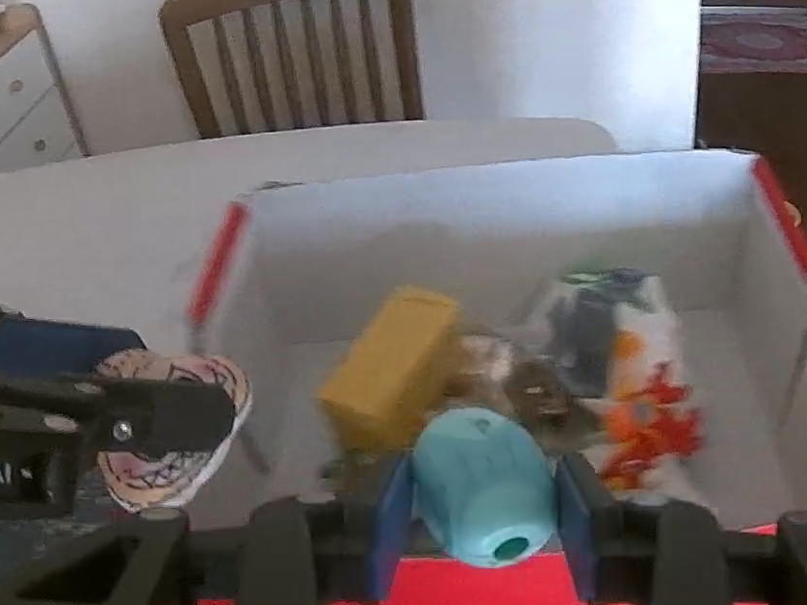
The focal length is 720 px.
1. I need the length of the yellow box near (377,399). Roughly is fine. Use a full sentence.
The longest measurement of the yellow box near (377,399) is around 3 inches.
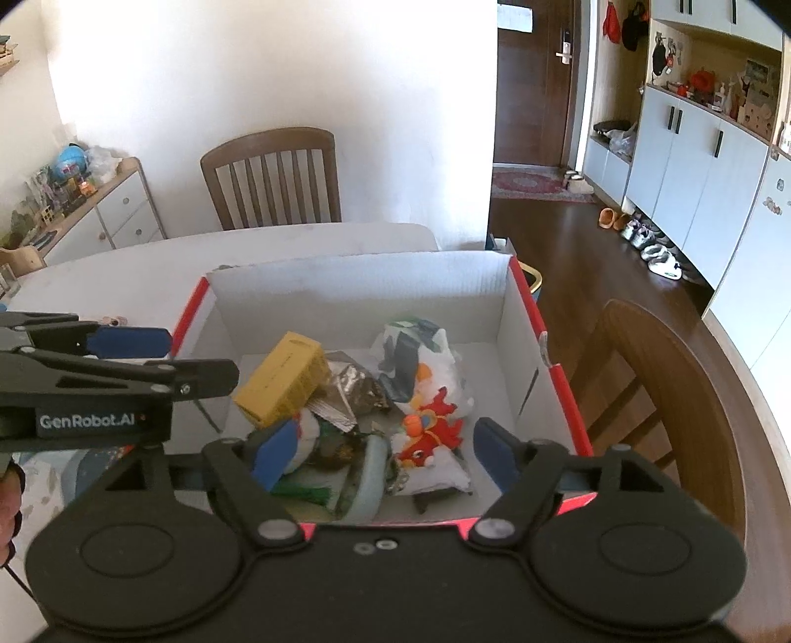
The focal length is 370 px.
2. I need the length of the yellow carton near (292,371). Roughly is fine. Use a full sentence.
The longest measurement of the yellow carton near (292,371) is around 3 inches.
